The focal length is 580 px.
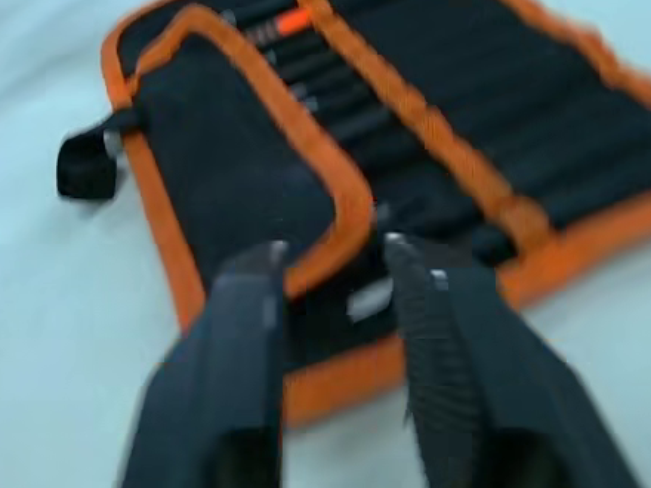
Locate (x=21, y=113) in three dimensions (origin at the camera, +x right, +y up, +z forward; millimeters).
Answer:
(-142, 61, 257)

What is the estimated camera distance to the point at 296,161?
0.617ft

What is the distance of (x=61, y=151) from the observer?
21.0cm

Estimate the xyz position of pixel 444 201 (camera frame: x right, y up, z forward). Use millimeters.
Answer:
(35, 13, 173)

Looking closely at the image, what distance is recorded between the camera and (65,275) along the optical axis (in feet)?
0.626

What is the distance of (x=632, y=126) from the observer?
0.580 feet

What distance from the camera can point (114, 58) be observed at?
25.6 cm

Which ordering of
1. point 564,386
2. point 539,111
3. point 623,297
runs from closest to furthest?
point 564,386
point 623,297
point 539,111

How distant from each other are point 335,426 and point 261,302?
63 mm

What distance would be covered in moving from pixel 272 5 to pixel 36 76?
12.6 cm

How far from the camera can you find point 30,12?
12.52 inches

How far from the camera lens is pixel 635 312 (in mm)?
147

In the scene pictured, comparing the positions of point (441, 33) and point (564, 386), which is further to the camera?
point (441, 33)

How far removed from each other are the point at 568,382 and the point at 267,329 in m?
0.034

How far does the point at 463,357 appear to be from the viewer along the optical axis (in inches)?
2.68

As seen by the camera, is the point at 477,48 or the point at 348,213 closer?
the point at 348,213

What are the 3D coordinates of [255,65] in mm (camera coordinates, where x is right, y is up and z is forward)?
(-28, 70, 223)

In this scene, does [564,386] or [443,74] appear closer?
[564,386]

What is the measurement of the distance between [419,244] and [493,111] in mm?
109

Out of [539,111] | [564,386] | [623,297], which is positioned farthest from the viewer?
[539,111]

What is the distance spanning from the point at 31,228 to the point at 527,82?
18.4cm

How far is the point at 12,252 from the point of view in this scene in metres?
0.202

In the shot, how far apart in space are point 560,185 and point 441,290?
107 millimetres
